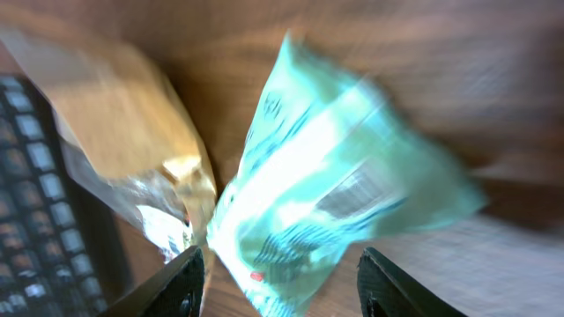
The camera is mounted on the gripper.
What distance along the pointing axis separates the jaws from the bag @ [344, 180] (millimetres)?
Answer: 13 mm
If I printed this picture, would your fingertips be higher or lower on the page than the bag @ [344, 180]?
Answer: lower
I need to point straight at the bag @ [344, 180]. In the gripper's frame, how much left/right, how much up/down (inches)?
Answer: right: 0.9 in, up: 0.9 in
